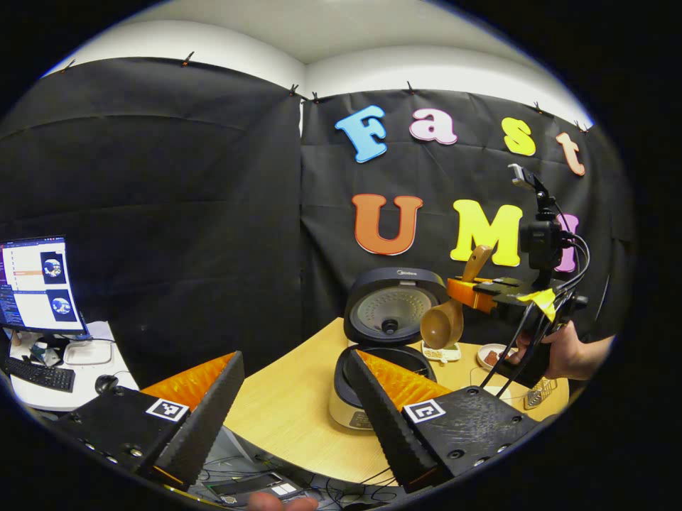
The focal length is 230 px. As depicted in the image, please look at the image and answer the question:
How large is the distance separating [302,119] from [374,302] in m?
1.117

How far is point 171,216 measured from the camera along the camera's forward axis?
0.607 meters

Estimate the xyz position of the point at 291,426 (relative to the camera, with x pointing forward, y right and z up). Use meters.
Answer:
(0.343, -0.083, -0.413)

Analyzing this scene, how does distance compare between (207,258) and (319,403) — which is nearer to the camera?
(319,403)

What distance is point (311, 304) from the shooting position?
1.124 m

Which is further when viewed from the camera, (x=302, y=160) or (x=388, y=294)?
(x=302, y=160)

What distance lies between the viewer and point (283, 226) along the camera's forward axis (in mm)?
999

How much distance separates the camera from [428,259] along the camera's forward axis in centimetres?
91.7

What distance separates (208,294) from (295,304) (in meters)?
0.471

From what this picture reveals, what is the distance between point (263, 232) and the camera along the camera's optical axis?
0.923m

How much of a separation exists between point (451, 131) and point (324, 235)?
0.839m

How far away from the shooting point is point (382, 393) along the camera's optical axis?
3.63 inches

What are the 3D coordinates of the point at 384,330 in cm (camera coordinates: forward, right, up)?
(48.7, 10.4, -19.2)

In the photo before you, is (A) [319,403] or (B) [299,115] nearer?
(A) [319,403]

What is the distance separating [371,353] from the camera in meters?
0.504

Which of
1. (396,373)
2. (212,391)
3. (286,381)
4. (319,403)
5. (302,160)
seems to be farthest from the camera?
(302,160)

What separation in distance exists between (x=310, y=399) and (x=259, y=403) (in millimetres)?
122

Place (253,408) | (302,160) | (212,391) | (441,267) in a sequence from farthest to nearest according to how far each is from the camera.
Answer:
(302,160) > (441,267) > (253,408) > (212,391)

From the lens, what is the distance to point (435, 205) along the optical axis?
34.79 inches

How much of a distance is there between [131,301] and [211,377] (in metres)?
0.782

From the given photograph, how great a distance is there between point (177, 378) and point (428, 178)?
102.6cm

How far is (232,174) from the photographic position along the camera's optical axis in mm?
762

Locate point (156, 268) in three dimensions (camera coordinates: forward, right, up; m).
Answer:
(0.590, -0.628, -0.052)
